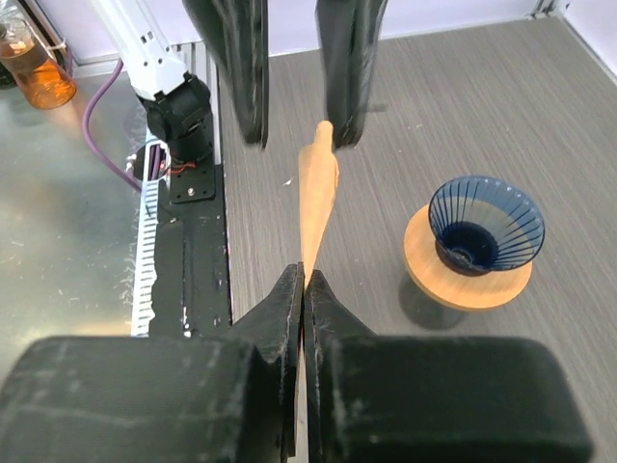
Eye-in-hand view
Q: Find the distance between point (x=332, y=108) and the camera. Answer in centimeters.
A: Around 14.9 cm.
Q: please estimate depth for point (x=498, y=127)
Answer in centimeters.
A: Around 62.5 cm.
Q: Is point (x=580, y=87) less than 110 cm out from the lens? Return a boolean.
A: True
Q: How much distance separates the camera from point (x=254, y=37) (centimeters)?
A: Around 12.3 cm.
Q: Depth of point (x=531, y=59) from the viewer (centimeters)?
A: Around 70.9 cm.
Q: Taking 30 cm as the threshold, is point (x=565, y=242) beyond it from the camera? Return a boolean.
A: True
